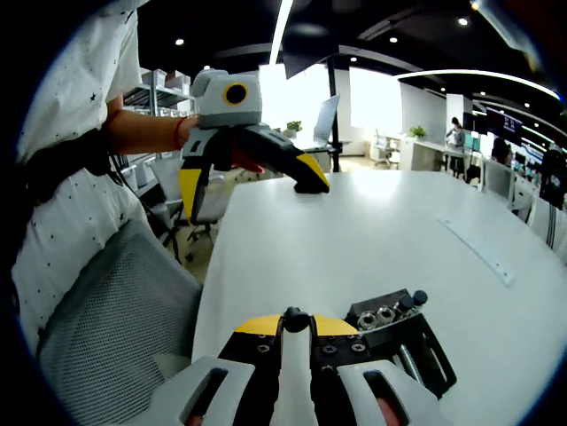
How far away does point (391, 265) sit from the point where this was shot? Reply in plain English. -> I'd say 11.6 inches.
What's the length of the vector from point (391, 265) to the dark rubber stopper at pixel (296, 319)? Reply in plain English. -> About 9.9 inches.
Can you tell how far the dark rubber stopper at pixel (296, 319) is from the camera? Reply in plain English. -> Looks like 4.3 inches.
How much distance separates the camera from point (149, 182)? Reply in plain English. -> Roughly 53.9 inches from the viewpoint.
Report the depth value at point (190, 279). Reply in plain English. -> Estimated at 10.7 inches.
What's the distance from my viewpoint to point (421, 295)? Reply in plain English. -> Around 6.4 inches.
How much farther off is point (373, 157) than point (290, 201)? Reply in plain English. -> 140.0 inches, approximately.
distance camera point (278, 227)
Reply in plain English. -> That's 16.8 inches.
